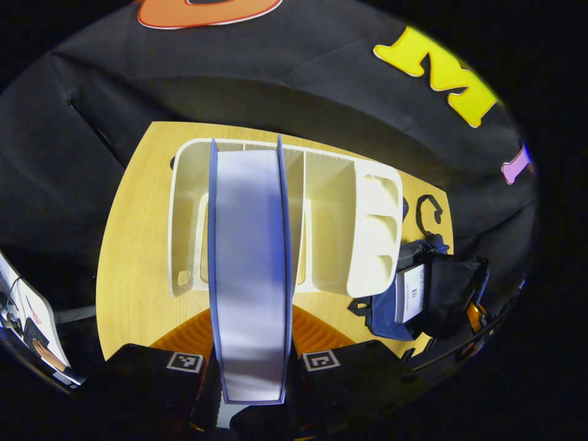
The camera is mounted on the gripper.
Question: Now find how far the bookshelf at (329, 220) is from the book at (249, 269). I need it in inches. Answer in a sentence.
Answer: Between the book at (249, 269) and the bookshelf at (329, 220), the distance is 9.2 inches.

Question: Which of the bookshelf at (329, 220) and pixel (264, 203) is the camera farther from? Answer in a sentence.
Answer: Of the bookshelf at (329, 220) and pixel (264, 203), the one sitting further away is the bookshelf at (329, 220).

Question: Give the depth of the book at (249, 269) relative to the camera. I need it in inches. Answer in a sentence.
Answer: The depth of the book at (249, 269) is 3.6 inches.

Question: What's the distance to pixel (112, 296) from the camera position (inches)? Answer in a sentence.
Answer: The depth at pixel (112, 296) is 8.1 inches.

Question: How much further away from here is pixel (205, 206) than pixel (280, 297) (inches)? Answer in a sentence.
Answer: The distance from the camera to pixel (205, 206) exceeds that to pixel (280, 297) by 8.7 inches.

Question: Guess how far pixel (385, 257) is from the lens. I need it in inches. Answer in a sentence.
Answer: Looking through the camera, pixel (385, 257) is about 10.3 inches away.

